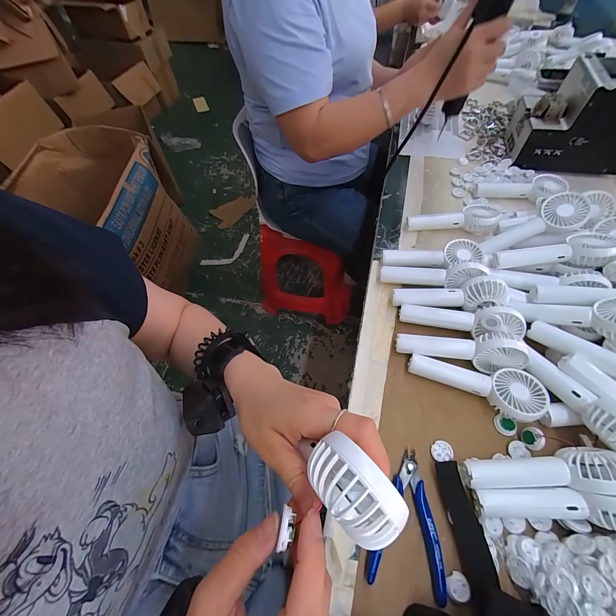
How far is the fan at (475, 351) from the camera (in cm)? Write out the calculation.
Edges: (397, 352), (528, 352)
Real size ≈ 15.9 cm
Size in the image = 528 − 397 = 131 px
Focal length ≈ 290 px
Depth = focal length × real size ÷ size in the image = 290 × 15.9 ÷ 131 = 35.2 cm
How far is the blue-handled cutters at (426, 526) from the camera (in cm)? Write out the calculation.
Edges: (414, 450), (371, 585)
Real size ≈ 14.0 cm
Size in the image = √((414 − 371)² + (585 − 450)²) = 142 px
Depth = focal length × real size ÷ size in the image = 290 × 14.0 ÷ 142 = 28.6 cm
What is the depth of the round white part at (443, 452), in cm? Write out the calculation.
Edges: (430, 450), (453, 450)
Real size ≈ 2.6 cm
Size in the image = 453 − 430 = 23 px
Depth = focal length × real size ÷ size in the image = 290 × 2.6 ÷ 23 = 32.8 cm
